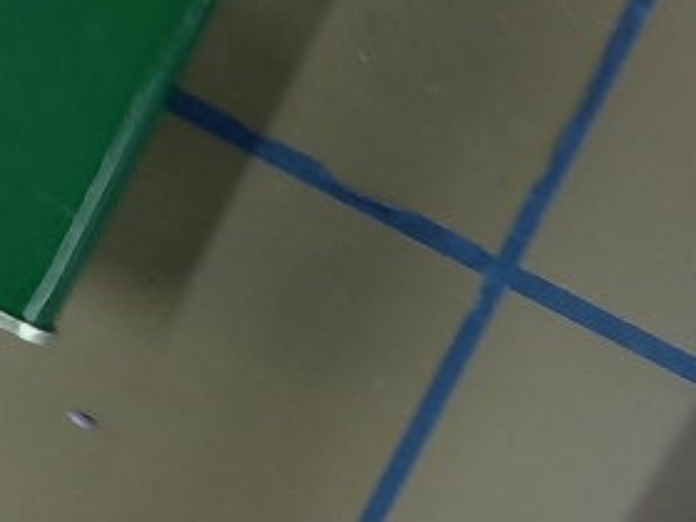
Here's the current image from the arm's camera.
<question>Say the depth of the spot at (421, 321).
A) 11.6 cm B) 5.7 cm C) 23.4 cm D) 47.3 cm</question>
<answer>D</answer>
<question>camera to the spot at (252, 490) distance pls
A) 47.4 cm B) 13.5 cm C) 25.3 cm D) 88.9 cm</question>
<answer>A</answer>
<question>how far between the spot at (403, 212) and the spot at (219, 416)
A) 11.2 cm B) 18.5 cm</question>
<answer>A</answer>
<question>The spot at (421, 321) is how far from the spot at (252, 490)?
A) 9.9 cm B) 6.2 cm</question>
<answer>A</answer>
<question>Say how far the spot at (123, 488) is from the spot at (309, 95).
A) 5.9 cm B) 10.2 cm C) 17.7 cm D) 3.4 cm</question>
<answer>C</answer>
<question>Would you say the spot at (560, 508) sits under 70 cm away from the camera?
A) Yes B) No</question>
<answer>A</answer>
